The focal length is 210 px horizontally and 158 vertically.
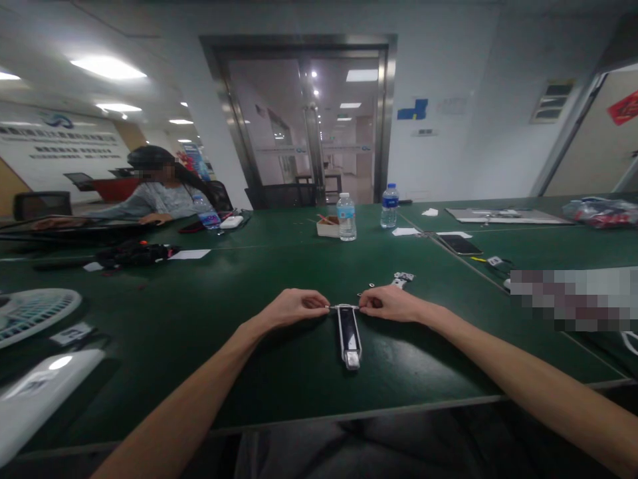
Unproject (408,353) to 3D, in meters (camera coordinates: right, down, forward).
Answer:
(0.137, 0.233, 0.304)

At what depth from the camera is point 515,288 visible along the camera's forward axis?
1.334ft

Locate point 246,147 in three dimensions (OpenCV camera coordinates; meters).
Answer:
(-0.880, -1.531, 2.801)

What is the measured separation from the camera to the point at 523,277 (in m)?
0.408

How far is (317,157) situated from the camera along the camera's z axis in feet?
8.990

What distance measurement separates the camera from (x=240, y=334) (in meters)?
0.317

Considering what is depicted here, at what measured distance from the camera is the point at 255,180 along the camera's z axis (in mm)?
2835

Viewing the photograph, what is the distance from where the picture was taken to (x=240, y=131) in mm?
2648

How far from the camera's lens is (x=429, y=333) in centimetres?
30.5

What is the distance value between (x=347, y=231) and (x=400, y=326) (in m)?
0.485

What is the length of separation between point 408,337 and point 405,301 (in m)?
0.074

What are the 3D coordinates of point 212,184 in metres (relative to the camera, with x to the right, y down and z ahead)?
(-0.839, -0.587, 1.831)

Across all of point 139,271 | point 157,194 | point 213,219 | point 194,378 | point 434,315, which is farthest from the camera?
point 157,194

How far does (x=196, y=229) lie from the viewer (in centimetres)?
106.7

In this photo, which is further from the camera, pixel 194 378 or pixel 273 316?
pixel 273 316

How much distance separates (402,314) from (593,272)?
380 mm

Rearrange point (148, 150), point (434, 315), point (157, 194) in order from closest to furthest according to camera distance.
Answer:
1. point (434, 315)
2. point (148, 150)
3. point (157, 194)

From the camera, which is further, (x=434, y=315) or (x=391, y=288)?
(x=391, y=288)

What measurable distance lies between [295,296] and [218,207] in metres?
1.679

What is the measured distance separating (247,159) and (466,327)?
10.360 ft

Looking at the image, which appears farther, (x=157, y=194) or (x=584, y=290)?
(x=157, y=194)

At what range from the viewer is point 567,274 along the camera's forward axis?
1.162 ft

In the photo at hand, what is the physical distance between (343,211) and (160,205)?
1.429 meters
